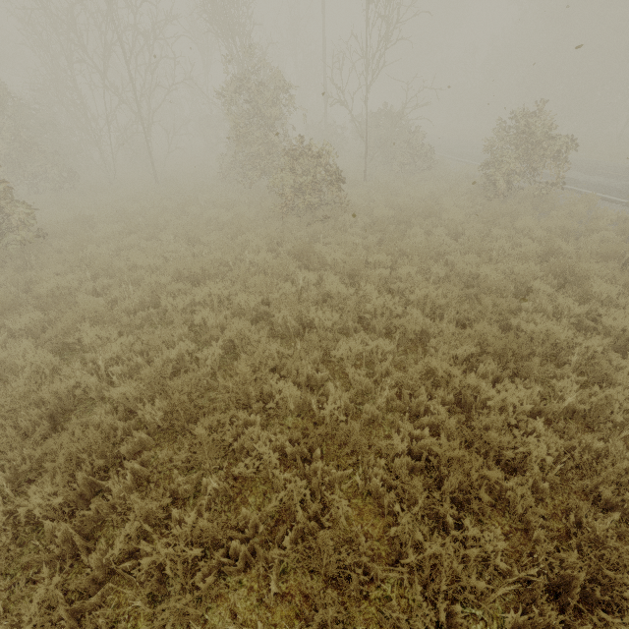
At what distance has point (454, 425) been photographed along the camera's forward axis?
3.89 m

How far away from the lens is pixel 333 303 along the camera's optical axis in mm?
6418

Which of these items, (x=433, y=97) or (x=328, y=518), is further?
(x=433, y=97)

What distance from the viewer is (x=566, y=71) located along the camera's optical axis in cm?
2822

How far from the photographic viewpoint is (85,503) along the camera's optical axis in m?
3.49

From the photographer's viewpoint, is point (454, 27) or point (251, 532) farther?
point (454, 27)

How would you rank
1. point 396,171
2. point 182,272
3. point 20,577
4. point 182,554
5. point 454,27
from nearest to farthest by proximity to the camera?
1. point 182,554
2. point 20,577
3. point 182,272
4. point 396,171
5. point 454,27

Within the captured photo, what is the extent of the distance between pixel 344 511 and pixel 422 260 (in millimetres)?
5814

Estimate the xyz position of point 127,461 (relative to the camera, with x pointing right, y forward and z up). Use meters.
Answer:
(-2.16, 3.63, -1.70)

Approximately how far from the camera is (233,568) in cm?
290

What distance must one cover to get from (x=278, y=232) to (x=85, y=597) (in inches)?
335

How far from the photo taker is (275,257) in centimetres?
897

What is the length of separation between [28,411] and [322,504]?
156 inches

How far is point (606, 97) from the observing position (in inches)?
1005

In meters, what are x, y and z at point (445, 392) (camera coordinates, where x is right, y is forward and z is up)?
(1.80, 4.32, -1.07)

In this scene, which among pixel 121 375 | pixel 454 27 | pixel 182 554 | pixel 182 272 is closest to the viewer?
pixel 182 554

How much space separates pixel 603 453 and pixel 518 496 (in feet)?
5.06

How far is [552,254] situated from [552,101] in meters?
27.6

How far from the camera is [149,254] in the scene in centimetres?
841

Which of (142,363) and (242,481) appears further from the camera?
(142,363)

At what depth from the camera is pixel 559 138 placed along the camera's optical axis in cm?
1141

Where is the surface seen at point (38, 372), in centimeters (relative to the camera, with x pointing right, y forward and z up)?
(-437, 499, -93)
